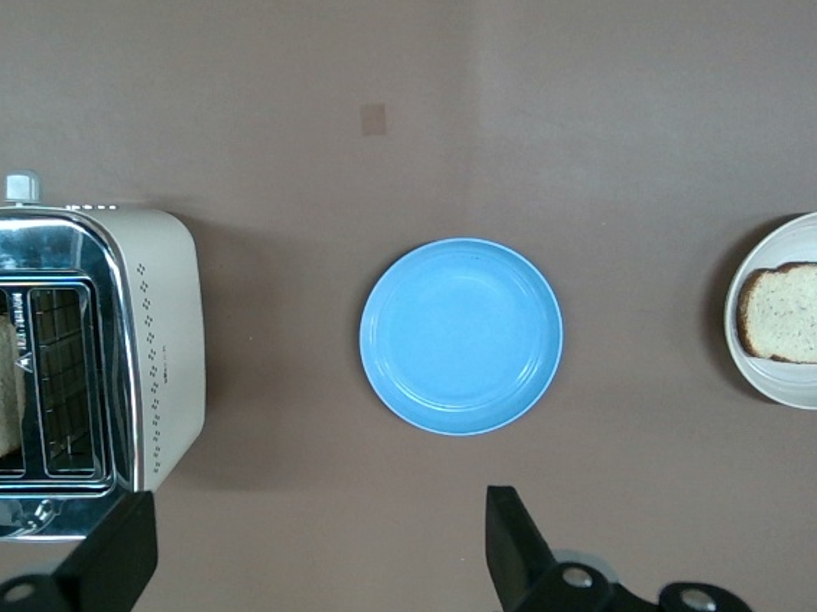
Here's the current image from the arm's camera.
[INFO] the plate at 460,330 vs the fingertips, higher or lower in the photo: Higher
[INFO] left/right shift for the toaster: Left by 17.4 cm
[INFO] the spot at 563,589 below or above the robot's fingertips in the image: Below
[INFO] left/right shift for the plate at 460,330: Right by 11.0 cm
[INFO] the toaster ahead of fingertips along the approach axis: 22.4 cm
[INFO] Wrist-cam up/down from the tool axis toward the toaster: Up
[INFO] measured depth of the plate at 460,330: 56.2 cm
